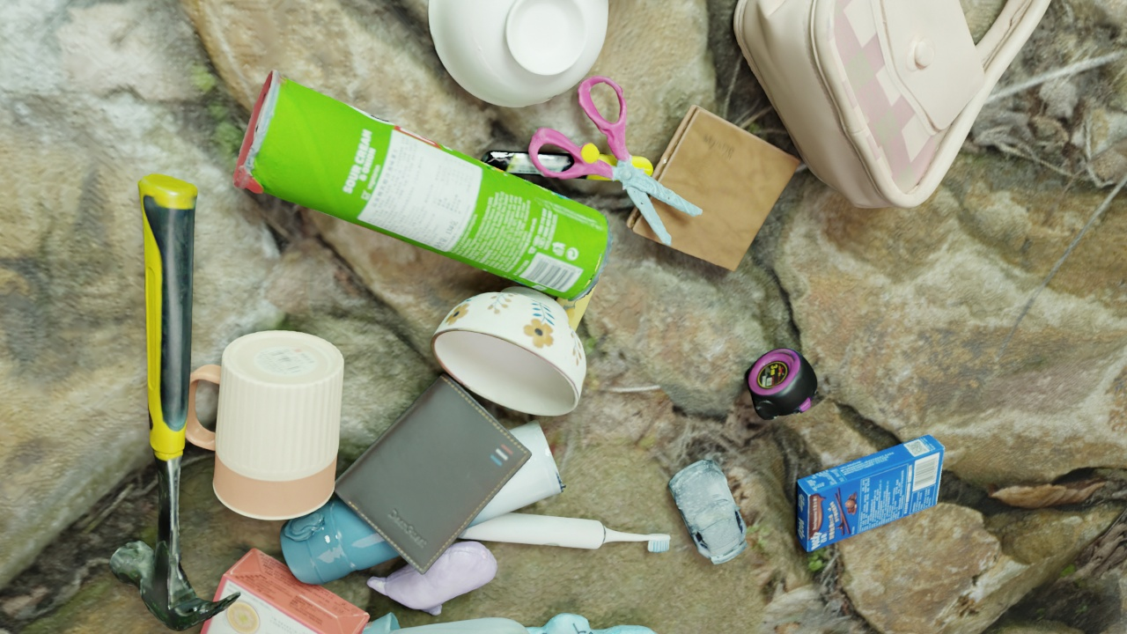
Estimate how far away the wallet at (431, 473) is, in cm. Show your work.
Edge pixels: (489, 413), (375, 530)
Physical span parallel to the image plane ≈ 12.4 cm
Span in pixels = √((489 - 375)² + (530 - 413)²) = 163 px
Focal length ≈ 810 px
Depth = focal length × physical span / span in pixels = 810 × 12.4 / 163 = 61.6 cm
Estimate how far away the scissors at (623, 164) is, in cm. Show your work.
Edge pixels: (578, 88), (701, 213)
Physical span parallel to the image plane ≈ 12.1 cm
Span in pixels = √((701 - 578)² + (213 - 88)²) = 175 px
Depth = focal length × physical span / span in pixels = 810 × 12.1 / 175 = 56.0 cm
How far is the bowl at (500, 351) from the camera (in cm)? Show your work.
Edge pixels: (433, 351), (584, 351)
Physical span parallel to the image plane ≈ 11.0 cm
Span in pixels = 584 - 433 = 151 px
Depth = focal length × physical span / span in pixels = 810 × 11.0 / 151 = 59.0 cm
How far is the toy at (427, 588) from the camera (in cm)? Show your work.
Edge pixels: (381, 594), (489, 550)
Physical span parallel to the image plane ≈ 10.2 cm
Span in pixels = √((489 - 381)² + (594 - 550)²) = 117 px
Depth = focal length × physical span / span in pixels = 810 × 10.2 / 117 = 70.6 cm
